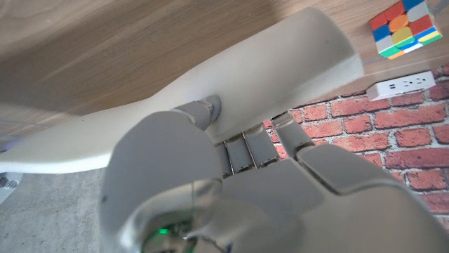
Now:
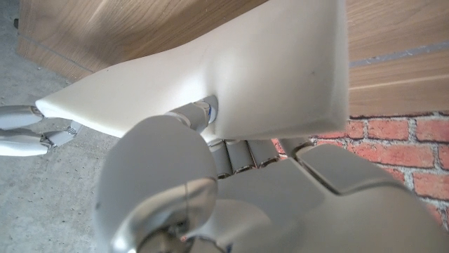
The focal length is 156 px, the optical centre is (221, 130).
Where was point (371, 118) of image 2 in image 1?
[305, 106]
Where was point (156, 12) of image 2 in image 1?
[125, 73]
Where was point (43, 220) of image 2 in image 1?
out of view
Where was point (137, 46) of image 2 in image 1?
[97, 96]
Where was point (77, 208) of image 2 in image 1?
out of view
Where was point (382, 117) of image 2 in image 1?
[311, 103]
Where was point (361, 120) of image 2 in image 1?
[299, 108]
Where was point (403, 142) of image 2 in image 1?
[325, 119]
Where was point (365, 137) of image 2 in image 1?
[304, 120]
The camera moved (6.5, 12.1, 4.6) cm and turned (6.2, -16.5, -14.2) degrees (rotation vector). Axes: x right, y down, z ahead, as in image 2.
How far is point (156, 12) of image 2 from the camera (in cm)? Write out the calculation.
Match in image 1: (125, 73)
Lens distortion: small, but non-square pixels can throw off triangulation
Depth by eye: about 32.1 cm
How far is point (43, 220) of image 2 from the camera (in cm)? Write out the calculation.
Match in image 1: out of view, so can't triangulate
Depth by eye: about 67.5 cm
